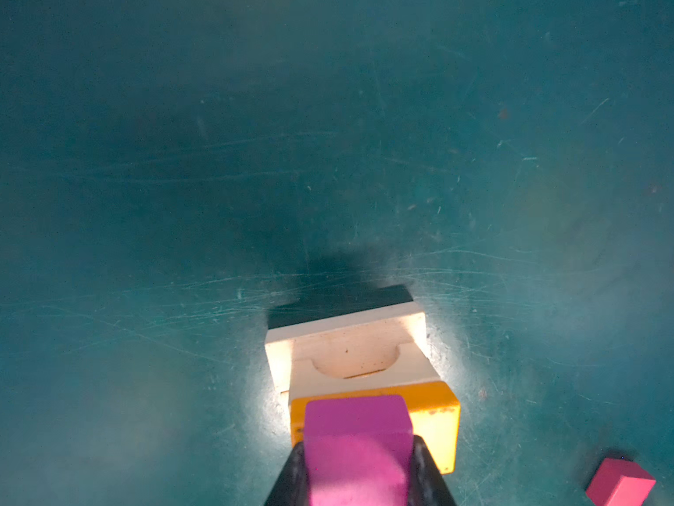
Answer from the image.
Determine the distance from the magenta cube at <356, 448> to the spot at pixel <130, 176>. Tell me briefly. Estimated: 12.7cm.
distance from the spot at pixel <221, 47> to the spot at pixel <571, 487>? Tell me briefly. Best guess: 31.7cm.
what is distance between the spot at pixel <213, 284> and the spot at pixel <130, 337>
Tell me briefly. I'd say 4.4cm.
